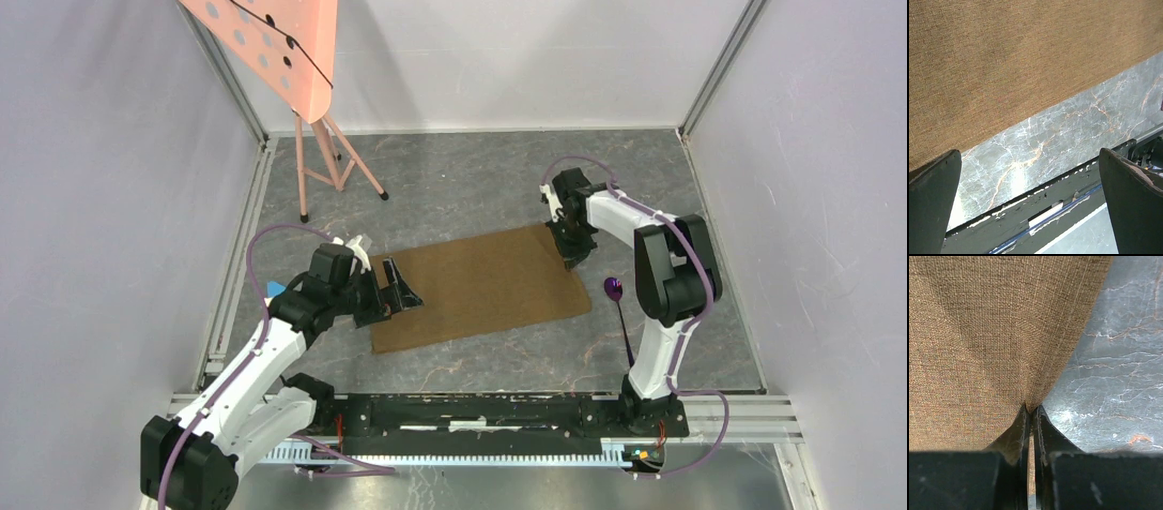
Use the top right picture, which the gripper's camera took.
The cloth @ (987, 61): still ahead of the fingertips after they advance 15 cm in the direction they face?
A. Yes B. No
B
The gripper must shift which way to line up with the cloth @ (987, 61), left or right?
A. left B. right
A
